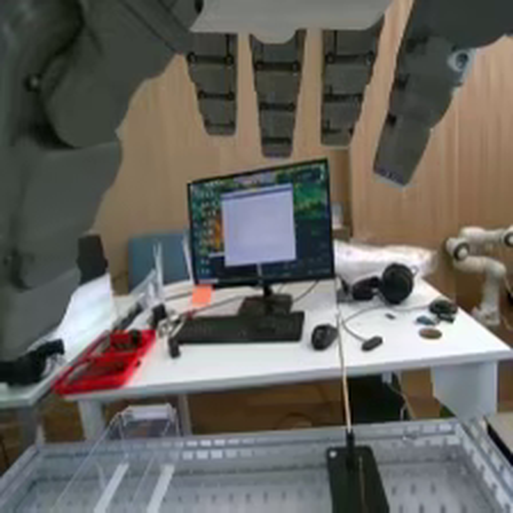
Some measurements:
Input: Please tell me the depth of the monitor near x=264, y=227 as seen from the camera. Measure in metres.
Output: Approximately 1.177 m.
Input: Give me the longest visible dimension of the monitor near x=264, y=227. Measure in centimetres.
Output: Approximately 54.7 cm.
